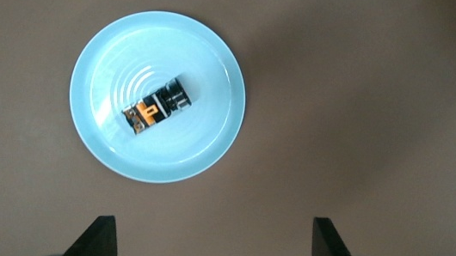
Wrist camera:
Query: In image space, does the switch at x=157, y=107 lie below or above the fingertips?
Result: above
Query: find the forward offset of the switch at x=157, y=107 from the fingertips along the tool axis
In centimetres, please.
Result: 18.2
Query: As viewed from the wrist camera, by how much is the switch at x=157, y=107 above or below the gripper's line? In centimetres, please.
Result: 4.8 up
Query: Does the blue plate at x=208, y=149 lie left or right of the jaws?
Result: left
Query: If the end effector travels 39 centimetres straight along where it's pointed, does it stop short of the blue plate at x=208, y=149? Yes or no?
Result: no
